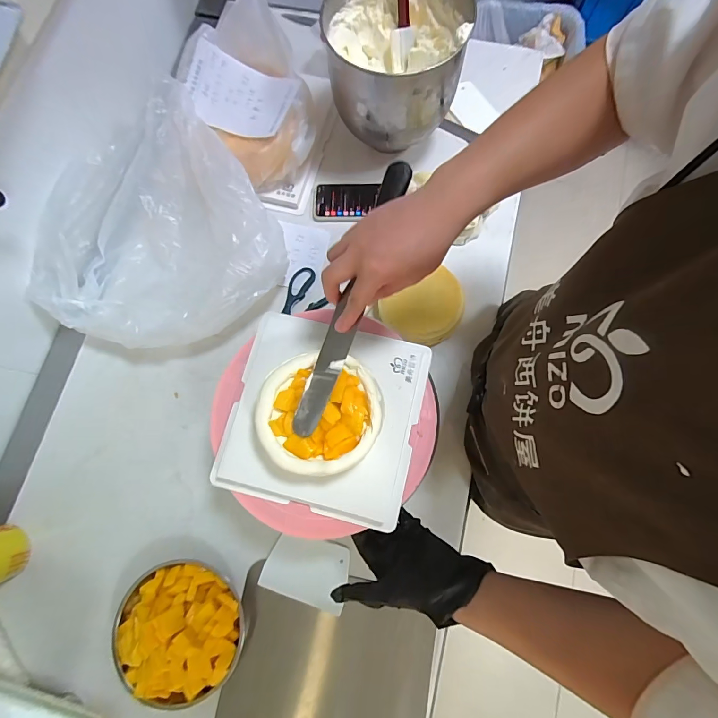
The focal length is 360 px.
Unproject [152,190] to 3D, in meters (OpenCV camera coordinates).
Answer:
(-0.364, -0.298, 0.639)

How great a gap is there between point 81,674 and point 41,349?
0.538 meters

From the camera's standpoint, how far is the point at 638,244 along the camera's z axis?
257 millimetres

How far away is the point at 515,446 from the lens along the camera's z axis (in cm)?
35.3

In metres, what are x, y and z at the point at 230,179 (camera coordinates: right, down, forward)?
(-0.207, -0.289, 0.582)

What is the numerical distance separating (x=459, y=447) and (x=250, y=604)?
16.32 inches

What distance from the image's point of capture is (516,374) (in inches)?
14.39

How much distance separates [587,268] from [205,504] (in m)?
0.608

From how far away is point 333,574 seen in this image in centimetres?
55.6

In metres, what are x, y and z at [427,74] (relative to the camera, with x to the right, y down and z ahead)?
(0.100, -0.415, 0.527)

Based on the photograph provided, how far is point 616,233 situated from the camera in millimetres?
287

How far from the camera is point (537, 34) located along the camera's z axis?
3.726 ft

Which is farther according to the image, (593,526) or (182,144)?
(182,144)

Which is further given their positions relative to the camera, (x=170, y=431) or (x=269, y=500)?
(x=170, y=431)

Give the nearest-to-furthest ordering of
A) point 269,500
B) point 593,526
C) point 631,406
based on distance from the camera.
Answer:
point 631,406 → point 593,526 → point 269,500

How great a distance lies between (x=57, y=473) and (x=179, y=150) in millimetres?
587

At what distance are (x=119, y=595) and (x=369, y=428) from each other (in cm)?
51.5

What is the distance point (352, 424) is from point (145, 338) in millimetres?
393

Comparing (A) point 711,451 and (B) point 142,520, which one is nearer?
(A) point 711,451

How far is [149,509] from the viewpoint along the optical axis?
0.596m

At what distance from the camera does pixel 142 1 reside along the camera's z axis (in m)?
0.784

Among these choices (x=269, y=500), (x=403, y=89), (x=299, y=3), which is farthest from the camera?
(x=299, y=3)

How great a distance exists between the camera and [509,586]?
39.0 centimetres
